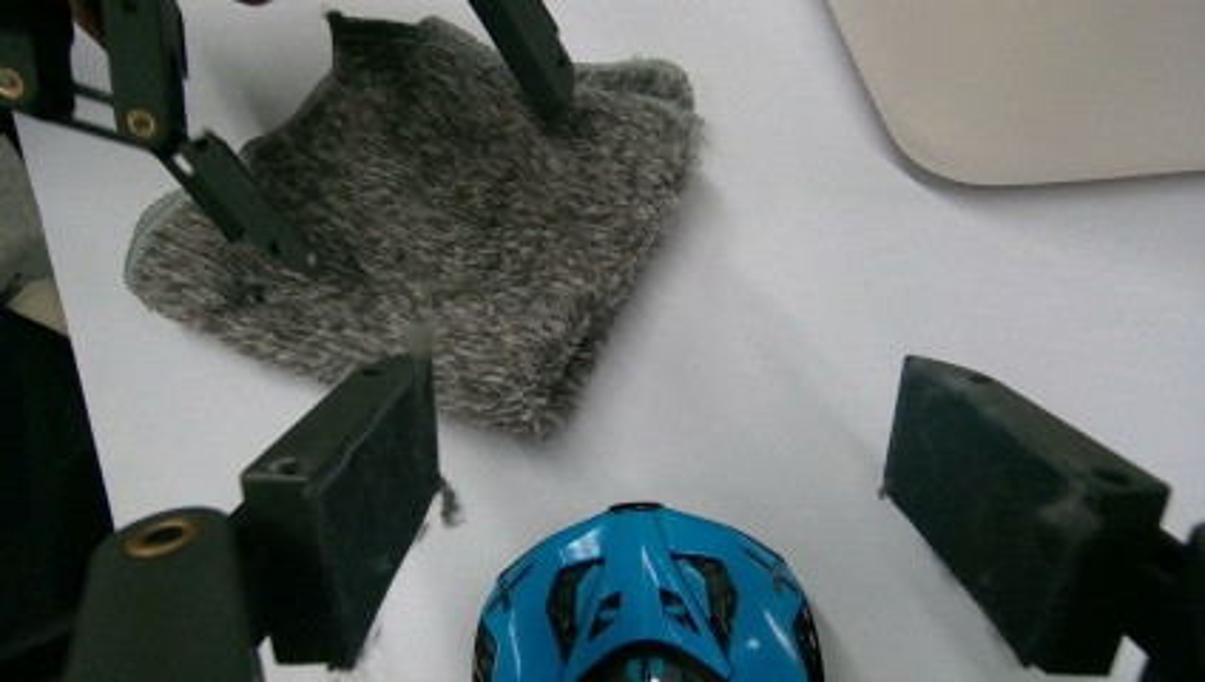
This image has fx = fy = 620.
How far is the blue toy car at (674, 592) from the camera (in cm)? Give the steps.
Real size ≈ 6.3 cm
Edges: (490, 592), (802, 592)
Size in the image = 802 − 490 = 312 px
Depth = focal length × real size / size in the image = 620 × 6.3 / 312 = 12.5 cm
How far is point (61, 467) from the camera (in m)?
0.247
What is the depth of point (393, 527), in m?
0.081
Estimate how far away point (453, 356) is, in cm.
16.3
